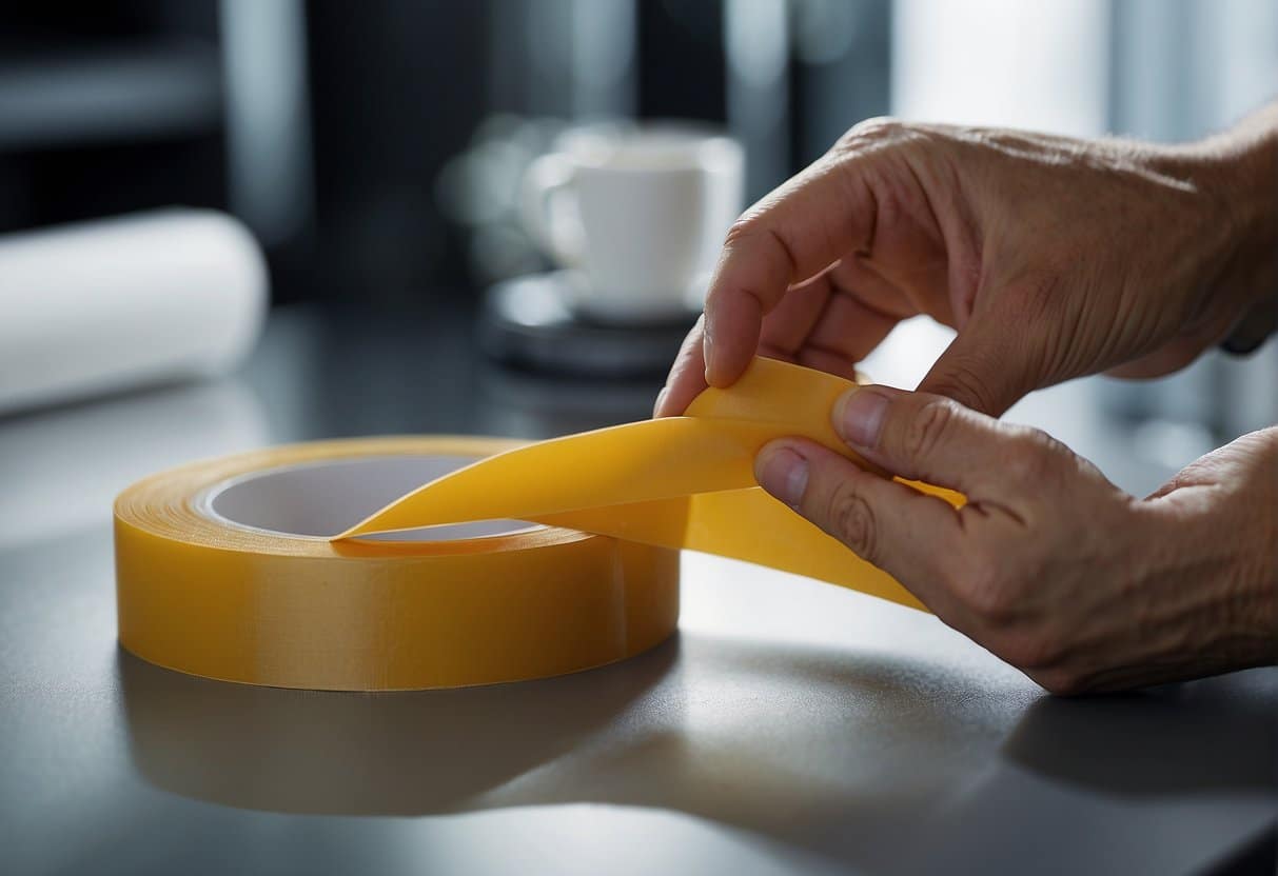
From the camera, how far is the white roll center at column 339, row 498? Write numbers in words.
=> Six hundred twenty millimetres.
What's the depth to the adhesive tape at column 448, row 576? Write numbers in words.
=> Five hundred twenty-five millimetres.
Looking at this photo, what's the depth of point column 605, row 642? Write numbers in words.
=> Five hundred fifty-one millimetres.
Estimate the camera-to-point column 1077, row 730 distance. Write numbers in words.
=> Five hundred sixteen millimetres.
